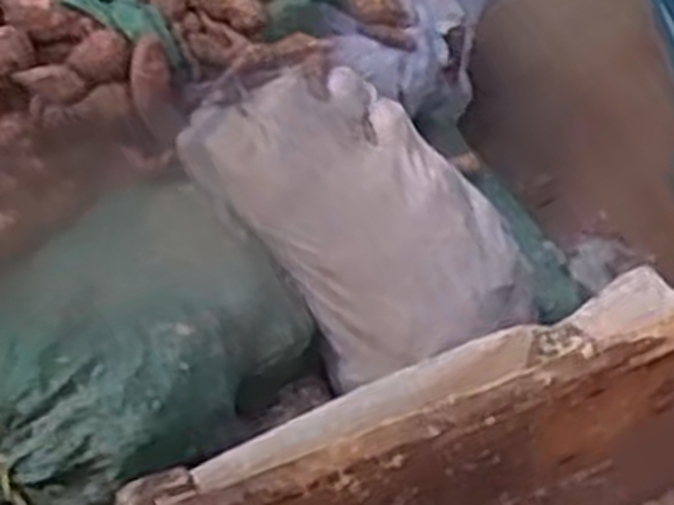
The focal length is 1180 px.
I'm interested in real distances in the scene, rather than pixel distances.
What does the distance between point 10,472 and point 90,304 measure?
0.941 ft

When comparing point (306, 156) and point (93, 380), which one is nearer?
point (93, 380)

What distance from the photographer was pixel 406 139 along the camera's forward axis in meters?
2.13

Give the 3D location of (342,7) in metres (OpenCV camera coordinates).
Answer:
(0.010, -0.488, 2.346)

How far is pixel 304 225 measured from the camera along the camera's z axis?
202.1cm

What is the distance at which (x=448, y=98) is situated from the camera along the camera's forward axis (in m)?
2.56

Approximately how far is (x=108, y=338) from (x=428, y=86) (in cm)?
99.5

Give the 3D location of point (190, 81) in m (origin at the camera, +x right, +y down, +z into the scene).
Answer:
(-0.251, -0.293, 2.044)

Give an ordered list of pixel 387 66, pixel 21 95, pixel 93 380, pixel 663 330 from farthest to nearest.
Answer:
pixel 387 66 > pixel 21 95 > pixel 93 380 > pixel 663 330

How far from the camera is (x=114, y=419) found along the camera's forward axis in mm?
1723

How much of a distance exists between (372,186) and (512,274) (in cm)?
30.7

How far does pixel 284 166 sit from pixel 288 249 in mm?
150

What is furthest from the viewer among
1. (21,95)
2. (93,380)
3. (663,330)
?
(21,95)

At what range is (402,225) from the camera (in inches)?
82.15

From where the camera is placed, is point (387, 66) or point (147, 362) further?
point (387, 66)

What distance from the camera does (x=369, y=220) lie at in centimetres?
207.1

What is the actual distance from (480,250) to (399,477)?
48.75 inches

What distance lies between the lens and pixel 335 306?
6.541 ft

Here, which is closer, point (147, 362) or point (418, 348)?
point (147, 362)

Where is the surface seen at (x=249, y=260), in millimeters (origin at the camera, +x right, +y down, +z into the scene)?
(-142, 13, 1946)

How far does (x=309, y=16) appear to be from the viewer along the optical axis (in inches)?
90.40

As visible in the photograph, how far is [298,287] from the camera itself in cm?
196.7

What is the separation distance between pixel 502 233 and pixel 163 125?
639mm
